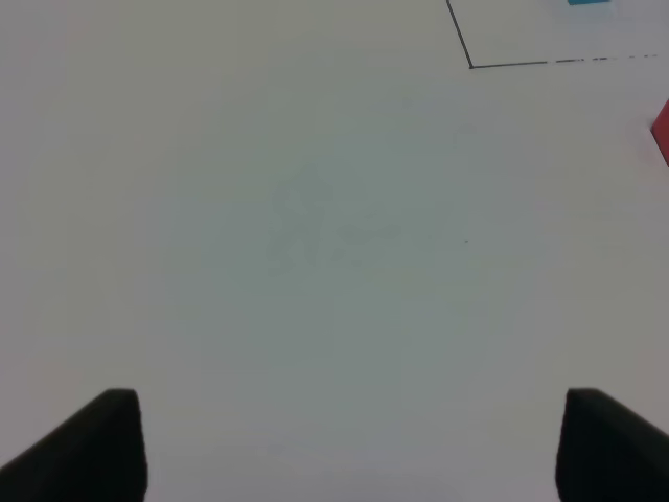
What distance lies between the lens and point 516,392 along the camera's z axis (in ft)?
1.127

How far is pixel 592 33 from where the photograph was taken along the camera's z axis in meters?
0.537

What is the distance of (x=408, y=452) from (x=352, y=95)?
274 millimetres

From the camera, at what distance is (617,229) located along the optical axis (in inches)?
16.23

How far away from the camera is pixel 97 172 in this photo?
42.6cm

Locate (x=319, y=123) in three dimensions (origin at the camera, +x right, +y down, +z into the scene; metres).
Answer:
(-0.015, -0.096, 0.462)

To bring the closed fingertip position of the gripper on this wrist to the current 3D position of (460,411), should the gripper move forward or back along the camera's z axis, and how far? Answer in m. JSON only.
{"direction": "forward", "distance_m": 0.212}

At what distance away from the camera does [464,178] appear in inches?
17.12

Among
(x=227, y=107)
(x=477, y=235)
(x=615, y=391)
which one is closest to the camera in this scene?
(x=615, y=391)

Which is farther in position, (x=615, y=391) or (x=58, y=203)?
(x=58, y=203)

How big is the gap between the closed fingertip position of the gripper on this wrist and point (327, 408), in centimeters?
21.6

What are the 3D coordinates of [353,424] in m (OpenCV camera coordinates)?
(0.007, 0.088, 0.329)

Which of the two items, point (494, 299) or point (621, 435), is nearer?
point (621, 435)

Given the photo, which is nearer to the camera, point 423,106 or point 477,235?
point 477,235

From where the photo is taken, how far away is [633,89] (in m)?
0.495

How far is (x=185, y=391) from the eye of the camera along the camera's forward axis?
336mm

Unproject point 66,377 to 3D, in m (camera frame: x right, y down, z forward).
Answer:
(-0.145, 0.064, 0.338)

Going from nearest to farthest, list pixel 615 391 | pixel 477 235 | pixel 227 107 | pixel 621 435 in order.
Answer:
pixel 621 435 → pixel 615 391 → pixel 477 235 → pixel 227 107

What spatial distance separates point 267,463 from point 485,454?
110 millimetres

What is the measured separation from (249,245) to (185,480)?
5.70 inches

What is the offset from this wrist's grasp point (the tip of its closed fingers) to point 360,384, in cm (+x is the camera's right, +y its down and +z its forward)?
(0.7, 4.0, 21.9)

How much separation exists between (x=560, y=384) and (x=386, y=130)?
21.5 centimetres

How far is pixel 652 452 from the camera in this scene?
0.100 m

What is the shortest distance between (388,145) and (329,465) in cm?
23.0

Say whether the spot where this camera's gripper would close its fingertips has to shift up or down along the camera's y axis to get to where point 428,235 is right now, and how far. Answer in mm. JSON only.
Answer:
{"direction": "up", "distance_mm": 42}

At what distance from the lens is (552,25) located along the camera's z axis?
1.781 ft

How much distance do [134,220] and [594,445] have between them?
348 millimetres
